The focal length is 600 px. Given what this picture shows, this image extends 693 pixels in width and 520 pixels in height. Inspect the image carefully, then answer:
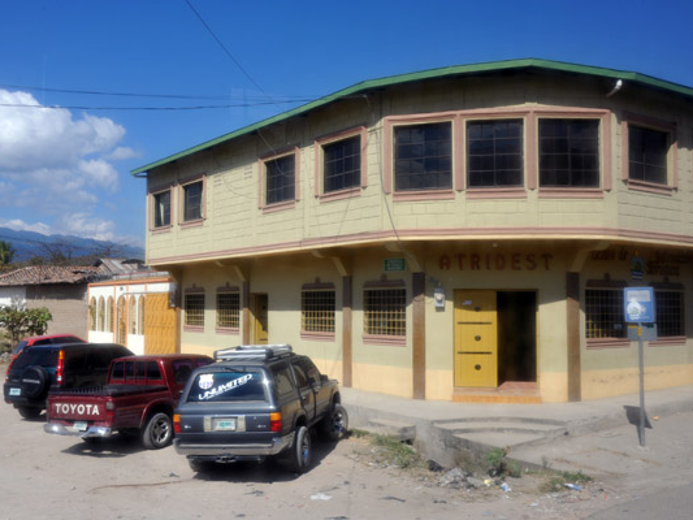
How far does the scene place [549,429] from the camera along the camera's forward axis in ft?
35.6

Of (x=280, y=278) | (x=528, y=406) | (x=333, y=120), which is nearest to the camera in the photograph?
(x=528, y=406)

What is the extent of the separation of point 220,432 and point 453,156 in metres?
7.69

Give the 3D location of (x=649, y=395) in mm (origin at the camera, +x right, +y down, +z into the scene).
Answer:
(6928, 3107, 13889)

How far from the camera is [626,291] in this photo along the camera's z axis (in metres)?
10.2

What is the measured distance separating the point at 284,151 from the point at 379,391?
22.9 ft

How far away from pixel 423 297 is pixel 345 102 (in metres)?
5.03

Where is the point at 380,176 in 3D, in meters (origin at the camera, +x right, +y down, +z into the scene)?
(0.76, -1.88, 13.57)

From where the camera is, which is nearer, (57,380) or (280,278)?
(57,380)

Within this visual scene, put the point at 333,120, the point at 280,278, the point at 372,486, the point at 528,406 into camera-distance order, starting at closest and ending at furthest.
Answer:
the point at 372,486 < the point at 528,406 < the point at 333,120 < the point at 280,278

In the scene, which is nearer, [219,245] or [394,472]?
[394,472]

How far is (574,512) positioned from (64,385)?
34.8 feet

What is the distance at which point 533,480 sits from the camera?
8669mm

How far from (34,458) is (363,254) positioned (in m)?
8.38

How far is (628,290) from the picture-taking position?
10185 mm

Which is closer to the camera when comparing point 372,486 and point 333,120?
point 372,486

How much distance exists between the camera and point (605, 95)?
1302cm

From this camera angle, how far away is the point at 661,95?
1382cm

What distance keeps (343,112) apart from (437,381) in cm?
675

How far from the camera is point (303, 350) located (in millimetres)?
17069

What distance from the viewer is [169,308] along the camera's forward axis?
74.7 feet

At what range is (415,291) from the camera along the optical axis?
1373cm

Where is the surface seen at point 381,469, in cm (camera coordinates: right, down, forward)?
(55, 328, 946)
